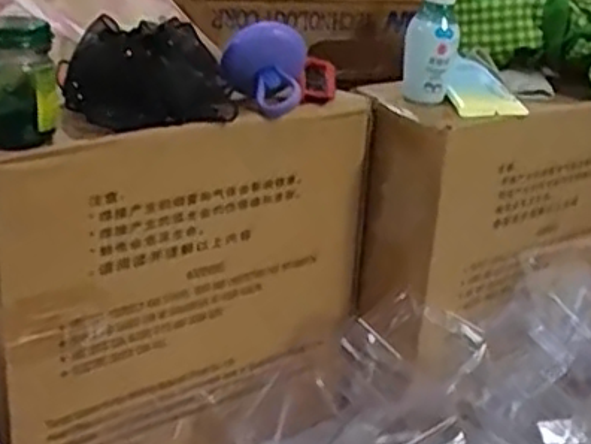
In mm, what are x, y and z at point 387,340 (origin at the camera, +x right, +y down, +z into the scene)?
(71, 91, 655)

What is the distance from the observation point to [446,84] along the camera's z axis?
0.65m

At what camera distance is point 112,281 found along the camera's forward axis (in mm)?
552

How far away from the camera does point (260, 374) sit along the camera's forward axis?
2.172 ft

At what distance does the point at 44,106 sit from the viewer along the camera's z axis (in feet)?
1.67

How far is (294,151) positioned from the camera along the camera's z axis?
602 mm

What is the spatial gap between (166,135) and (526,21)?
1.152 feet

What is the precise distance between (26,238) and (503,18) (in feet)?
1.45

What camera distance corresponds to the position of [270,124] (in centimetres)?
58.4

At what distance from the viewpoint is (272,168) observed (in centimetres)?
59.6

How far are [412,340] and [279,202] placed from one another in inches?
6.02

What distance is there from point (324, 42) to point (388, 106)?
230mm

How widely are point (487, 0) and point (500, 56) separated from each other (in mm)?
50

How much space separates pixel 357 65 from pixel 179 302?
1.300 ft

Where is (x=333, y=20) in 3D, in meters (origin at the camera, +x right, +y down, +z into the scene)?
(0.038, -0.199, 0.835)

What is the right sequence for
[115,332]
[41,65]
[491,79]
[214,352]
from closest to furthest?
[41,65] → [115,332] → [214,352] → [491,79]

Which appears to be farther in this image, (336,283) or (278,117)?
(336,283)

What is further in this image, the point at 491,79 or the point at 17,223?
the point at 491,79

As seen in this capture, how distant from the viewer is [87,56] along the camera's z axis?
0.56 meters

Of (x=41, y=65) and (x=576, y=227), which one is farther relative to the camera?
(x=576, y=227)

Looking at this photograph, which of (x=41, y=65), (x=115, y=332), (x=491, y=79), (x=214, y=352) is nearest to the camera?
(x=41, y=65)

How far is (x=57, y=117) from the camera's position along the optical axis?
0.53m

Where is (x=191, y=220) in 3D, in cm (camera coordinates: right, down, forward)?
(-6.9, -0.1, 57.0)
